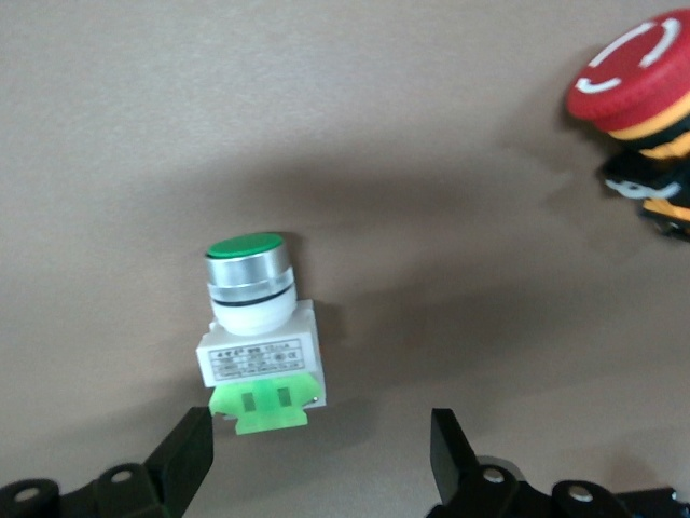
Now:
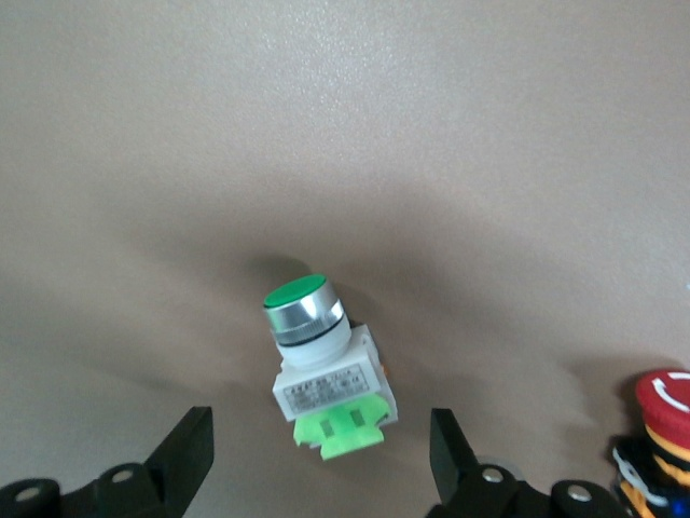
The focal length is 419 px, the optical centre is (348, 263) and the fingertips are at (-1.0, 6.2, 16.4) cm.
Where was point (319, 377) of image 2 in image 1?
[252, 345]
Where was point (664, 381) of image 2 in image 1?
[588, 76]
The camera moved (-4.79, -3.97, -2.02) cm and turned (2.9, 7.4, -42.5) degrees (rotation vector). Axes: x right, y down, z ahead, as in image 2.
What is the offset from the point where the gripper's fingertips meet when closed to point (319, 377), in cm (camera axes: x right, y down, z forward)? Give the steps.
Match in image 1: (252, 345)
Lens distortion: small
Without the rotation = (252, 345) rotated by (-2.9, -7.4, 42.5) degrees = (157, 258)
Shift in x = 157 - 319 = -162 px
Pixels from centre = 157 - 348 = -191 px
Depth = (focal length × move right - pixels from centre × move ahead) / shift = (419 × (-4.79) - (-191) × (-2.02)) / (-162) = (-2007.01 - 385.82) / (-162) = -2392.83 / (-162) = 14.8 cm
Right of the camera = (x - centre x) × depth / focal length = (319 - 348) × 14.8 / 419 = -1.0 cm
Down from the camera = (y - centre y) × depth / focal length = (377 - 263) × 14.8 / 419 = 4.0 cm
From the fingertips = (right, down, depth) - fingertips = (-1.0, 4.0, 14.8) - (-1.0, 6.2, 16.4) = (0.0, -2.2, -1.6) cm
Would the fingertips close on that exact spot? no
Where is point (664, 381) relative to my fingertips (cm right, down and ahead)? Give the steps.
Match in image 1: (588, 76)
Lens distortion: small
Without the rotation = (588, 76) rotated by (-2.9, -7.4, 42.5) degrees = (572, 286)
Shift in y = 286 - 381 = -95 px
Pixels from centre = 286 - 263 = 23 px
Depth = (focal length × move down - pixels from centre × move ahead) / shift = (419 × (-3.97) - 23 × (-2.02)) / (-95) = (-1663.43 - (-46.46)) / (-95) = -1616.97 / (-95) = 17.0 cm
Right of the camera ≈ 13.0 cm
Down from the camera ≈ 4.8 cm
From the fingertips = (right, down, depth) - fingertips = (13.0, 4.8, 17.0) - (-1.0, 6.2, 16.4) = (14.0, -1.4, 0.6) cm
Would the fingertips close on that exact spot? no
